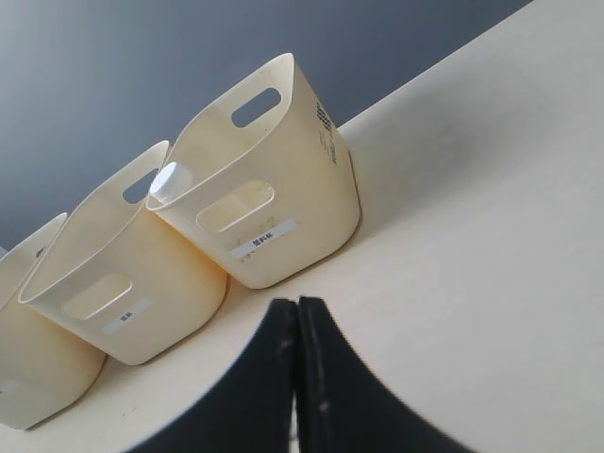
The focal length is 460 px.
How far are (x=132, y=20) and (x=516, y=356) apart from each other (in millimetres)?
863

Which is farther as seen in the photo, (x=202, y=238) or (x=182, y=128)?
(x=182, y=128)

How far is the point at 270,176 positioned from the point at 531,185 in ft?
0.697

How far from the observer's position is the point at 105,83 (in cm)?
94.2

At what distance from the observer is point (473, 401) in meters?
0.278

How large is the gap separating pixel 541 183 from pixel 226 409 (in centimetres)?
36.3

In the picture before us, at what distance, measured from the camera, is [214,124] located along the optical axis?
2.035 ft

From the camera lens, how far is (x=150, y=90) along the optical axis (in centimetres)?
95.3

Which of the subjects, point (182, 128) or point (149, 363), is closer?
point (149, 363)

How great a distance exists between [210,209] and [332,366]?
37.8cm

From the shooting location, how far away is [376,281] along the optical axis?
0.401m

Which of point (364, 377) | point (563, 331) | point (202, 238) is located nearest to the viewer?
point (364, 377)

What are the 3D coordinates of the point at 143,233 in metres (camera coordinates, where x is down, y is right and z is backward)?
(0.026, -0.151, -0.449)

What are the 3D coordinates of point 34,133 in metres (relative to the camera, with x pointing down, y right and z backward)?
(-0.156, -0.567, -1.000)

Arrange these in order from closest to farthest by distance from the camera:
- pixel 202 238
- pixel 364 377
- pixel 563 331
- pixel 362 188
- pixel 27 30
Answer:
pixel 364 377
pixel 563 331
pixel 202 238
pixel 362 188
pixel 27 30

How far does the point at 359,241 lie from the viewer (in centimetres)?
45.6

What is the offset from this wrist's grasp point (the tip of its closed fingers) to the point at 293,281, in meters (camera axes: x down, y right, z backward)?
(0.045, -0.006, -0.353)

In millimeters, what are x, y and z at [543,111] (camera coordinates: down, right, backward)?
(-87, 222, -429)

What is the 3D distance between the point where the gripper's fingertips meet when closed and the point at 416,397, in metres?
0.216

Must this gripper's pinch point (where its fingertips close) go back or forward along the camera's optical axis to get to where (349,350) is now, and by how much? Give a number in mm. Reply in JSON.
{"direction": "back", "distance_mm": 29}

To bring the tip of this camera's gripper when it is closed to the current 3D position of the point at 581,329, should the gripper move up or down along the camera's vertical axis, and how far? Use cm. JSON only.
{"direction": "down", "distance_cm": 3.9}

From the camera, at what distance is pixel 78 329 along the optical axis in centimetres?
48.9

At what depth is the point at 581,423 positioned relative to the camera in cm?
23.7

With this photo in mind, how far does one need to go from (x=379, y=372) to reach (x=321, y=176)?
0.600ft

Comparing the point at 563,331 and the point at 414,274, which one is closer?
the point at 563,331

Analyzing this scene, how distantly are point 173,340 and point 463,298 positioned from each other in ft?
1.052

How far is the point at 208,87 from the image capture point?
95.4 cm
